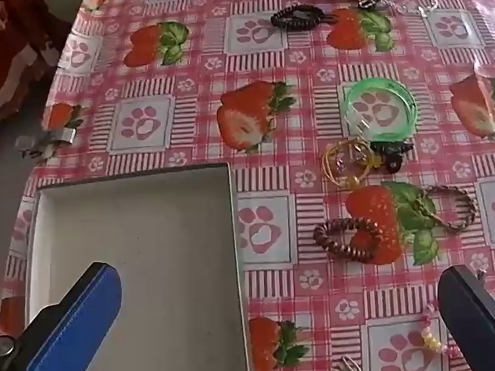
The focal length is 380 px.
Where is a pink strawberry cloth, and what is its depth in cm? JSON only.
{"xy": [476, 4], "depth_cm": 45.3}
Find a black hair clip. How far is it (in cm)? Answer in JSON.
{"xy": [295, 18], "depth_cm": 44.2}
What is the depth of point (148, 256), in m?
0.328
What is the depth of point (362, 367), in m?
0.277
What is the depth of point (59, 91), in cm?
43.2
